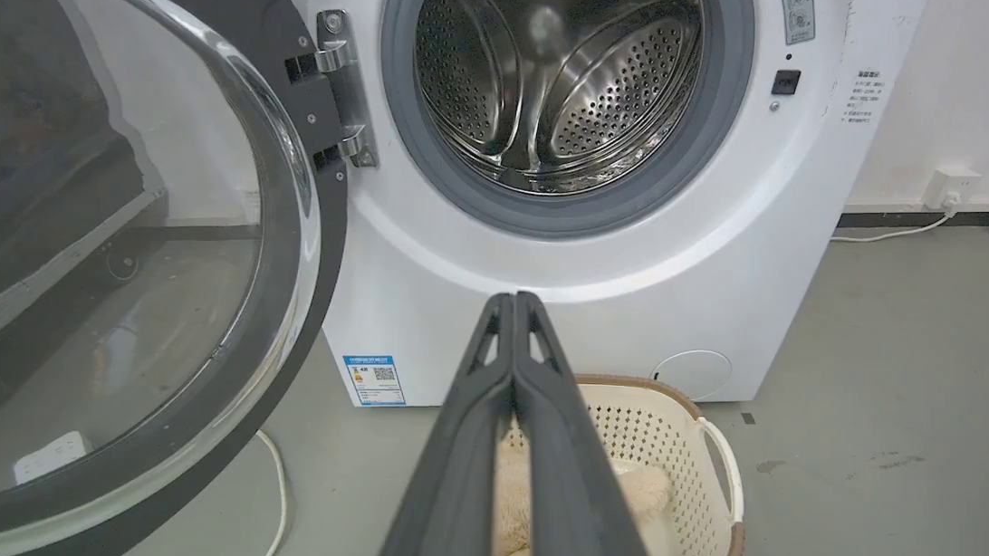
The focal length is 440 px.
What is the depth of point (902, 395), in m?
0.70
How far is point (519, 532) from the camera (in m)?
0.46
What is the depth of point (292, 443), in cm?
66.2
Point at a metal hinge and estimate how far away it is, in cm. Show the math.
Location: (338, 66)
Edge pixels: (326, 11), (360, 166)
Apparent span = √((360 - 326)² + (166 - 11)²) = 159 px
True span ≈ 13.9 cm
Distance = focal length × true span / apparent span = 440 × 13.9 / 159 = 38.5 cm
